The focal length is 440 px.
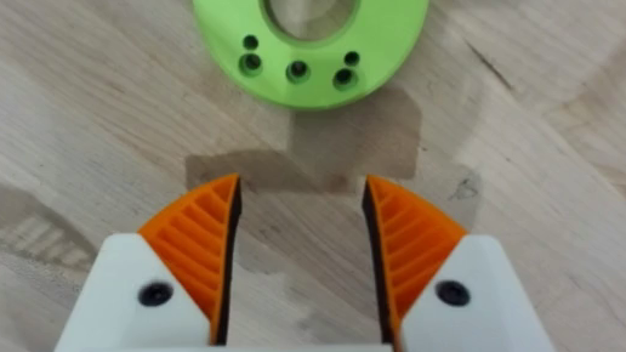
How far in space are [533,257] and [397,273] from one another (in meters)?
0.13

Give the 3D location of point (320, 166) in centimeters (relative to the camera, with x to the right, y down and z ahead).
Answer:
(0.4, -0.4, 21.4)

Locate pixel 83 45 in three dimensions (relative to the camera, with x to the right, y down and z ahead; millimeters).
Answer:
(-100, -57, 188)

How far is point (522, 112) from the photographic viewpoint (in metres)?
0.20

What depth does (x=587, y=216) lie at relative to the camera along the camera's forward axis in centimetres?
22.7

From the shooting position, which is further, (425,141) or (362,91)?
(425,141)

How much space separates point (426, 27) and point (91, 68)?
0.15 metres

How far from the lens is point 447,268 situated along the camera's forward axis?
0.14 m

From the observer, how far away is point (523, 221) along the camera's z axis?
0.23 meters

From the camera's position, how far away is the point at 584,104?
0.20m

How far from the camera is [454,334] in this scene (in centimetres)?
11.8

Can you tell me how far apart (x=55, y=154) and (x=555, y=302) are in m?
0.27

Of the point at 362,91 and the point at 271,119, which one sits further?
the point at 271,119

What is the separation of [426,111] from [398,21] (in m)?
0.05

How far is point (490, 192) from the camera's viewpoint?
0.22 meters

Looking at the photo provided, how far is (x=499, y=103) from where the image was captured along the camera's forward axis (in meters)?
0.20

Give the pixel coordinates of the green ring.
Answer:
[309, 29]
